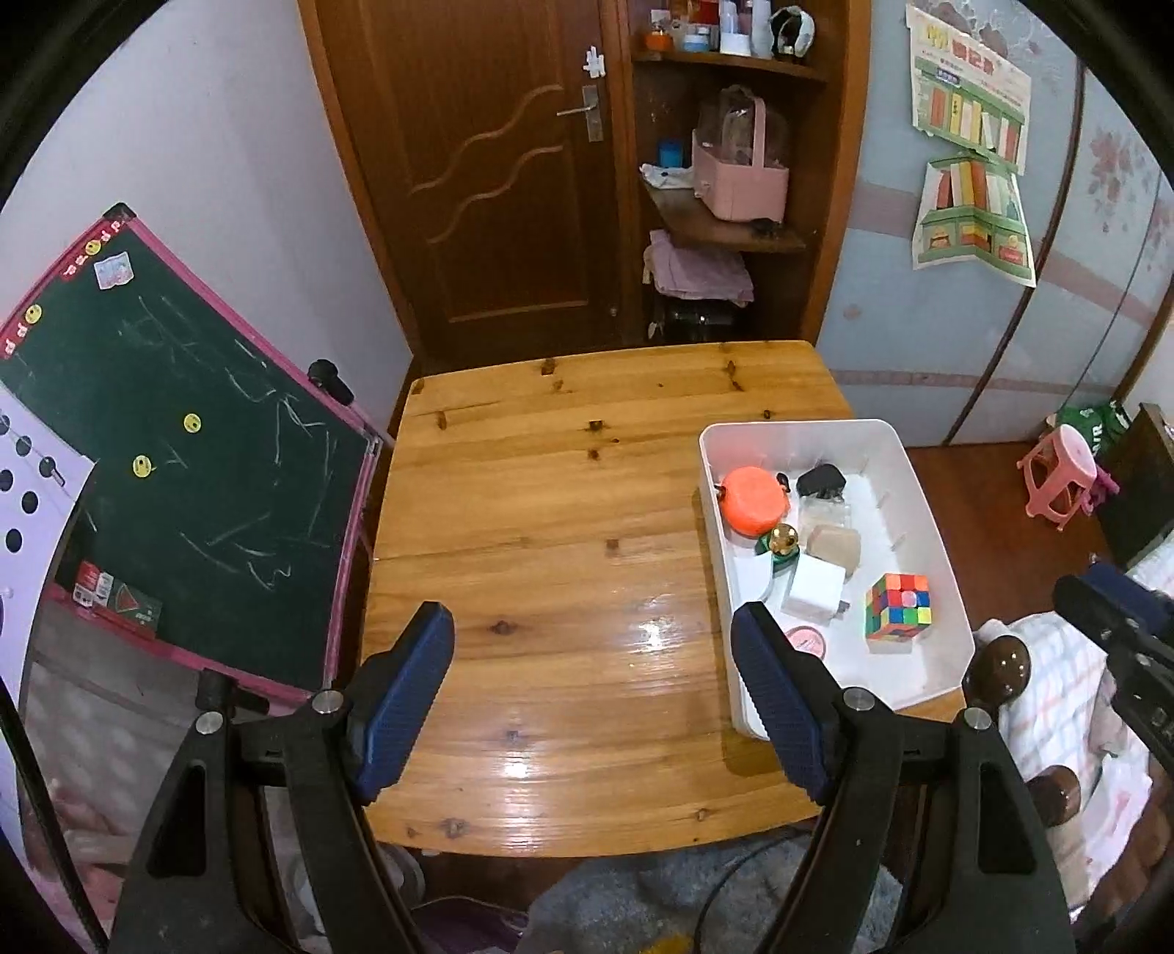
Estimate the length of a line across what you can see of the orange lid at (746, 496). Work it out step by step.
Actual size ~ 7.3 cm
Edge pixels: (728, 472), (771, 527)
Size in the image = sqrt((771 - 728)**2 + (527 - 472)**2) = 70 px
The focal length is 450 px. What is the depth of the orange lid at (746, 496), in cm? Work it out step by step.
Distance from the camera = focal length * actual size / size in the image = 450 * 7.3 / 70 = 46.9 cm
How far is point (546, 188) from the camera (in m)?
1.176
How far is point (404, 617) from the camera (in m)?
0.454
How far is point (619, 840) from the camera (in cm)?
31.2
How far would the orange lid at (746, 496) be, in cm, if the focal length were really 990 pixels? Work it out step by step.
Distance from the camera = focal length * actual size / size in the image = 990 * 7.3 / 70 = 103.2 cm
